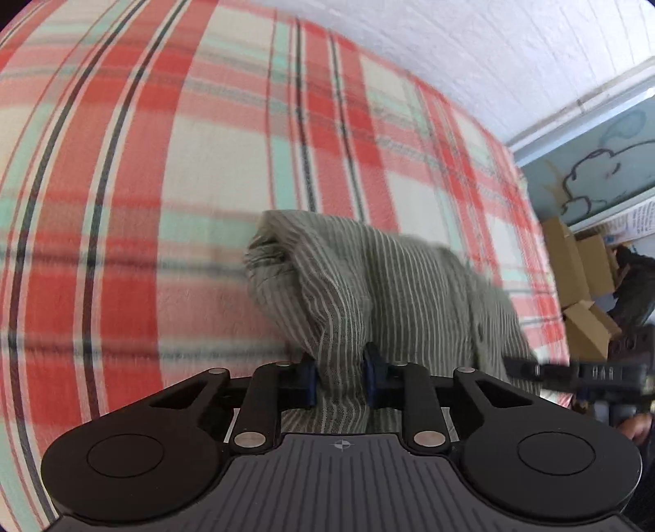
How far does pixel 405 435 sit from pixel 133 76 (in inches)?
10.73

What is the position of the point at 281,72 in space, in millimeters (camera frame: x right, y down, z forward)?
(-56, -197, 244)

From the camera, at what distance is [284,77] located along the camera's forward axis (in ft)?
0.80

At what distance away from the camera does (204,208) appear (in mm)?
170

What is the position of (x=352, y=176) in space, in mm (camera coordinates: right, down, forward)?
(12, -83, 248)

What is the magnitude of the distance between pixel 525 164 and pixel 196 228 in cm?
85.6

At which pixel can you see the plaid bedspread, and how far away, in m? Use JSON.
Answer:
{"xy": [123, 183], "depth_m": 0.142}

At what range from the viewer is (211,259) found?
16.2cm

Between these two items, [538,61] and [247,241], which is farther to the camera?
[538,61]

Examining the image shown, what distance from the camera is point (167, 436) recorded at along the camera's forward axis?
55 mm

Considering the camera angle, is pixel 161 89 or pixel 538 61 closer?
pixel 161 89

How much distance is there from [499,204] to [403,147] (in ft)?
0.73

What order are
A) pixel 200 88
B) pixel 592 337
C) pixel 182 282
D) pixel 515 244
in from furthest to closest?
pixel 592 337, pixel 515 244, pixel 200 88, pixel 182 282

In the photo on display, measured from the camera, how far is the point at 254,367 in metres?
0.16

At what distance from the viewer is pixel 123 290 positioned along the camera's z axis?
0.13 metres

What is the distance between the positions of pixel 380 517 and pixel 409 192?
285mm

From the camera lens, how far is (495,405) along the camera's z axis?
7.7 centimetres

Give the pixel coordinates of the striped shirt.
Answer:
(380, 287)

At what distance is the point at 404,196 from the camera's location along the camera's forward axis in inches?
11.08
